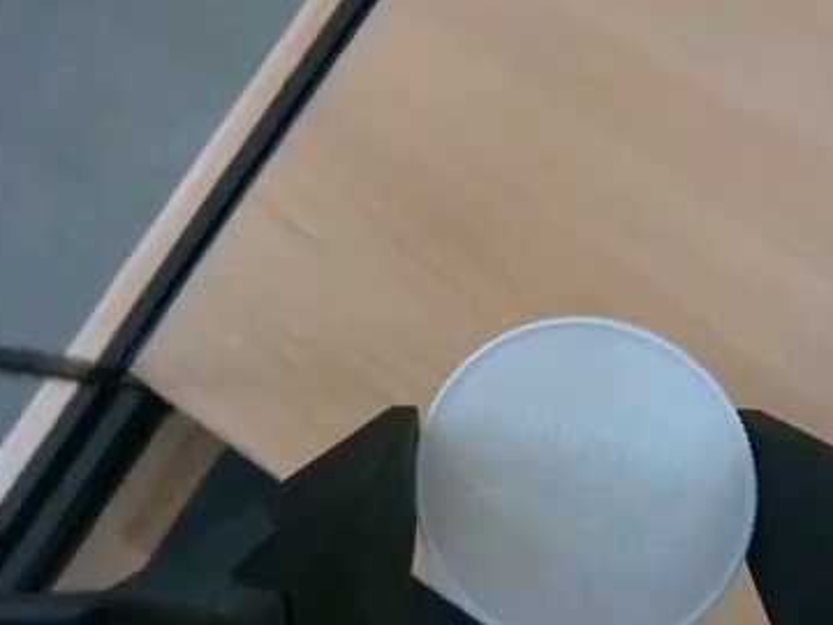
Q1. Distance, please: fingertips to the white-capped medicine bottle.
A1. The Euclidean distance from the gripper fingertips to the white-capped medicine bottle is 0.014 meters.

